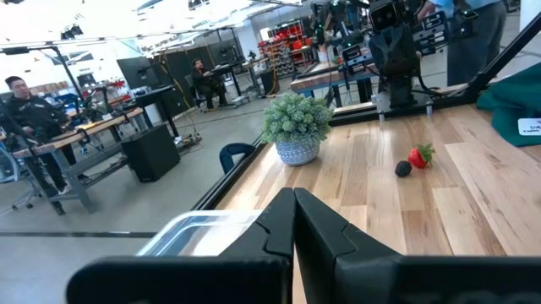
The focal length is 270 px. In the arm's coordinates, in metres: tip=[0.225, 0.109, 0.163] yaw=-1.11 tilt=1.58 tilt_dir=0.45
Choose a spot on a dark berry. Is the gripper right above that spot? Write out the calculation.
Dark berry: pixel (402, 170)
Going straight down, the gripper lands: below the image
Offset right in the image ≈ 0.156 m
Offset up in the image ≈ 0.298 m
Image right, in the arm's axes = (cos(yaw), sin(yaw)) = (cos(-1.11), sin(-1.11)) = (0.445, -0.896)
Image up, in the arm's axes = (-sin(yaw), cos(yaw)) = (0.896, 0.445)
Move = offset right * image right + offset up * image up = 0.156 * (0.445, -0.896) + 0.298 * (0.896, 0.445) = (0.336, -0.007) m
New position = tip + move = (0.225, 0.109) + (0.336, -0.007) = (0.561, 0.102) m
Distance to move = sqrt(0.336^2 + (-0.007)^2) = 0.336 m
Lined up (within 0.02 m)? 0.336 >= 0.02, so no
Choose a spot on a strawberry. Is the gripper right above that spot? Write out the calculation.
Strawberry: pixel (419, 157)
Going straight down, the gripper lands: below the image
Offset right in the image ≈ 0.189 m
Offset up in the image ≈ 0.308 m
Image right, in the arm's axes = (cos(yaw), sin(yaw)) = (cos(-1.11), sin(-1.11)) = (0.445, -0.896)
Image up, in the arm's axes = (-sin(yaw), cos(yaw)) = (0.896, 0.445)
Move = offset right * image right + offset up * image up = 0.189 * (0.445, -0.896) + 0.308 * (0.896, 0.445) = (0.360, -0.032) m
New position = tip + move = (0.225, 0.109) + (0.360, -0.032) = (0.585, 0.077) m
Distance to move = sqrt(0.360^2 + (-0.032)^2) = 0.361 m
Lined up (within 0.02 m)? 0.361 >= 0.02, so no
